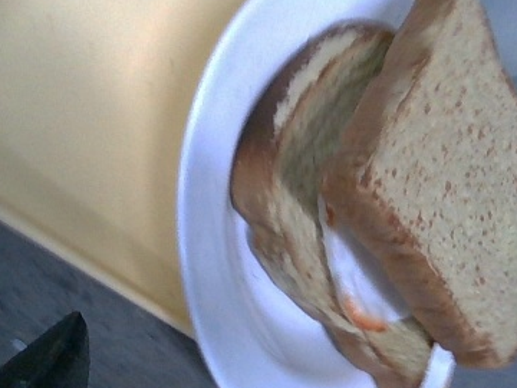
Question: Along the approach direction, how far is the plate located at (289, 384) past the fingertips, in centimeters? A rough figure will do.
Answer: Approximately 8 centimeters

